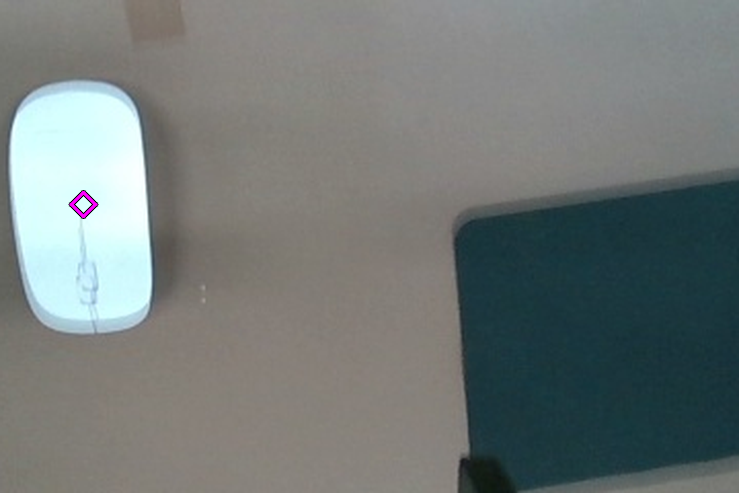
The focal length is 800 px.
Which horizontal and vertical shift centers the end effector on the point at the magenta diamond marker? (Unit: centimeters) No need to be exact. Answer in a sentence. I'd say 8 centimetres to the left and 3 centimetres up.
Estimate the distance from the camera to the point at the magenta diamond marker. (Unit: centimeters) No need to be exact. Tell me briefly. Depth: 36 centimetres.
